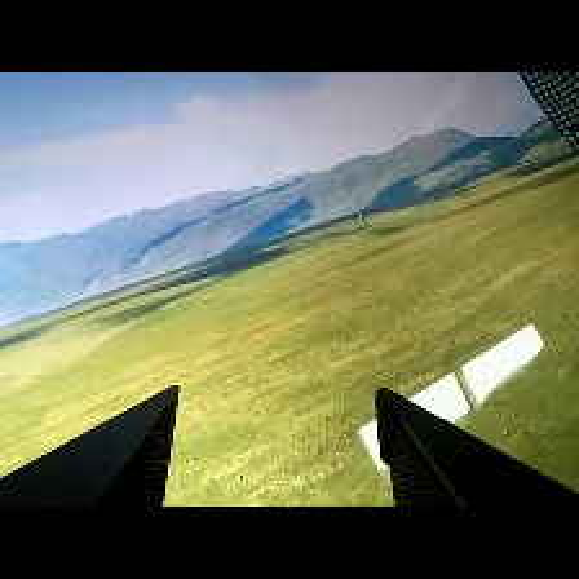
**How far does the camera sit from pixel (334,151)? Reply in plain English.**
The distance from the camera to pixel (334,151) is 654mm.

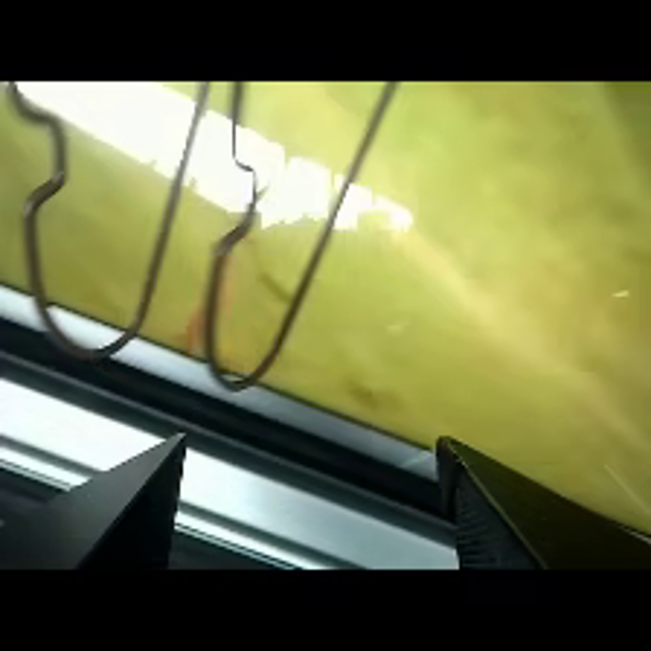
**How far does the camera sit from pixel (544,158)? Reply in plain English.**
The distance from the camera to pixel (544,158) is 286mm.

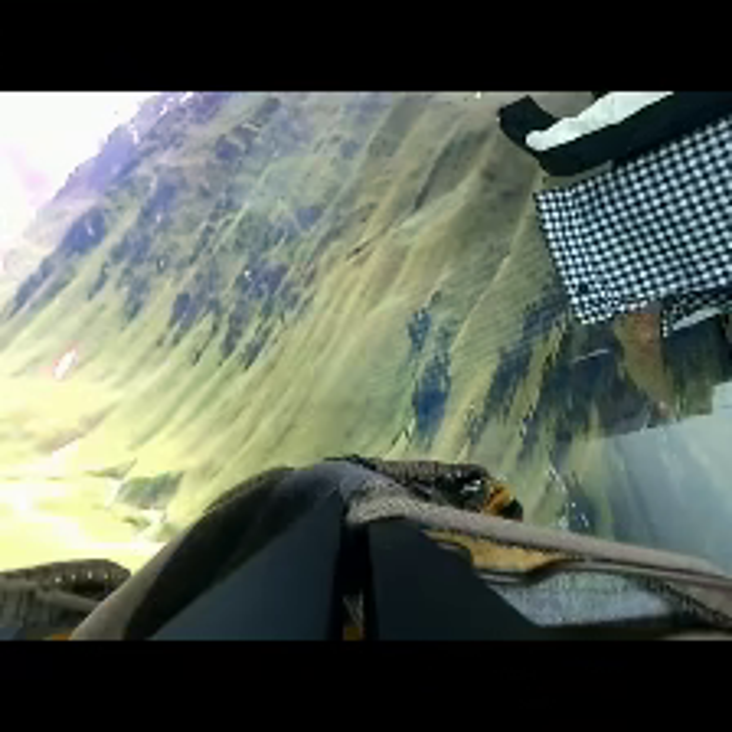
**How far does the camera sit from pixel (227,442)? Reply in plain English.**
The distance from the camera to pixel (227,442) is 479mm.

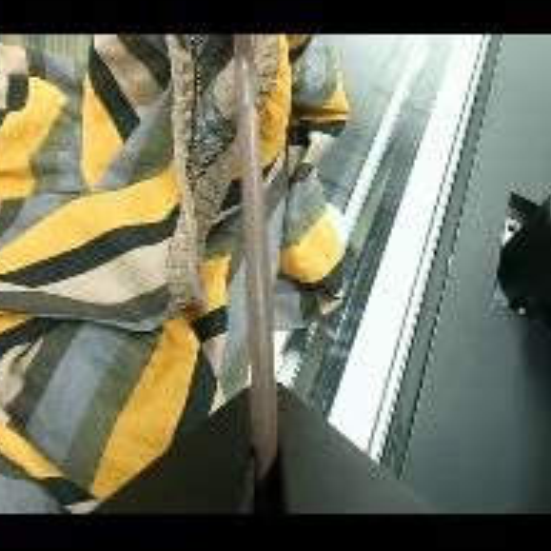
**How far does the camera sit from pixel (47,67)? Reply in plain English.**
The distance from the camera to pixel (47,67) is 514mm.

